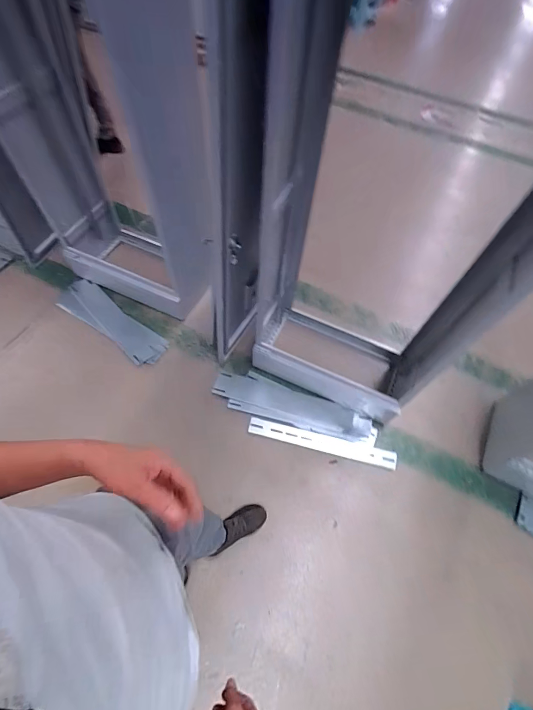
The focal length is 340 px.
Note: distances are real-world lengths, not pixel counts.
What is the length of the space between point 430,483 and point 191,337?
49.89 inches

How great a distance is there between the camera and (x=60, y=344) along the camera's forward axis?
1724mm

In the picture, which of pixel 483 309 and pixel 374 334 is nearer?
pixel 483 309

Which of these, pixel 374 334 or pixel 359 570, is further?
pixel 374 334

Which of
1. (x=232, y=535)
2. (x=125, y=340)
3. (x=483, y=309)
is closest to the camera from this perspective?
(x=483, y=309)

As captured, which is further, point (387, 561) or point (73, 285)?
point (73, 285)

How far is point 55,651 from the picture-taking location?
233 mm

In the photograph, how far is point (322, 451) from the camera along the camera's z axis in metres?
1.505

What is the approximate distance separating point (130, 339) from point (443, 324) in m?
1.422

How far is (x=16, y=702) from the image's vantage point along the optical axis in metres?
0.188

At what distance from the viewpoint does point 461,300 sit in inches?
46.70

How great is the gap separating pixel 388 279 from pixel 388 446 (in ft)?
3.468

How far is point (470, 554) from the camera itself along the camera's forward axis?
4.339 ft

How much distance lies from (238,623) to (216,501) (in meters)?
0.409

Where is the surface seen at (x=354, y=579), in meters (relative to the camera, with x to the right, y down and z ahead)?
(0.330, 0.838, 1.293)

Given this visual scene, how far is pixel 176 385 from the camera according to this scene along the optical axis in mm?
1630

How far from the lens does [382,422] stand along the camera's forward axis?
61.57 inches

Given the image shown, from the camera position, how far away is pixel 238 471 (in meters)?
1.472

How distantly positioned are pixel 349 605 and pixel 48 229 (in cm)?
212.4

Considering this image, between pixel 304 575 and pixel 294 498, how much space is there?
272mm

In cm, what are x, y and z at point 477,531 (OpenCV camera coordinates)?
(83.2, 69.4, 136.0)

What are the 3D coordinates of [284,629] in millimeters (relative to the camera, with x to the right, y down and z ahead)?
(65, 965, 1220)

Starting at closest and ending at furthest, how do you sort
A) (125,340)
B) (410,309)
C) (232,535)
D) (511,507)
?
(232,535)
(511,507)
(125,340)
(410,309)
